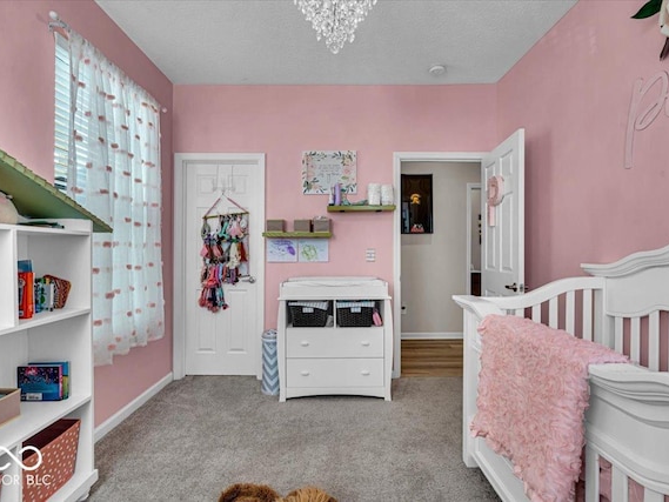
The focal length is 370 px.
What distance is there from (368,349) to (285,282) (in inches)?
31.8

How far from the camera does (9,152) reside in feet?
5.24

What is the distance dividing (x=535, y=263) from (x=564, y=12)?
153cm

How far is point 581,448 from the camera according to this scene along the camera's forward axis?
980mm

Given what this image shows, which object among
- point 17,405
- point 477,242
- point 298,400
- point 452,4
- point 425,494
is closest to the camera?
point 17,405

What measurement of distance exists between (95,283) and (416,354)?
120 inches

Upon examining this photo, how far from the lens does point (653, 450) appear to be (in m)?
0.81

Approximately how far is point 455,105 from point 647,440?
2.94 m

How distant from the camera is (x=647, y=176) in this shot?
5.27 ft

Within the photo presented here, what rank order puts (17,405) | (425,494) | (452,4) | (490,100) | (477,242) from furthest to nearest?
1. (477,242)
2. (490,100)
3. (452,4)
4. (425,494)
5. (17,405)

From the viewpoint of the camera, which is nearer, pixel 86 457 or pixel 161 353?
pixel 86 457

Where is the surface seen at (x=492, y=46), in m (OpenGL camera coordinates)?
(1.10, 1.43, -2.59)

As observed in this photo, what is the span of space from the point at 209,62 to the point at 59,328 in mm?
2150

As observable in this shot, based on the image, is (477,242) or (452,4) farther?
(477,242)

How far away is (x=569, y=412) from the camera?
0.97m

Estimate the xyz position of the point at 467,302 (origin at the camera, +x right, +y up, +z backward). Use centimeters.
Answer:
(62, -24, -173)

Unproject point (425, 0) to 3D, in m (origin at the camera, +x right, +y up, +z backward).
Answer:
(0.51, 1.42, -2.10)

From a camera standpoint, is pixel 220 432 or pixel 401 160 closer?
pixel 220 432

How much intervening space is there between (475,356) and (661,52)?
1.51 m

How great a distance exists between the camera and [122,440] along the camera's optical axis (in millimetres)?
2135

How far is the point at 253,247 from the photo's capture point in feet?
10.7

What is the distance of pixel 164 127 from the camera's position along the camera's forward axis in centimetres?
304

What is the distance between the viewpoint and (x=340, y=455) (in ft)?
6.48
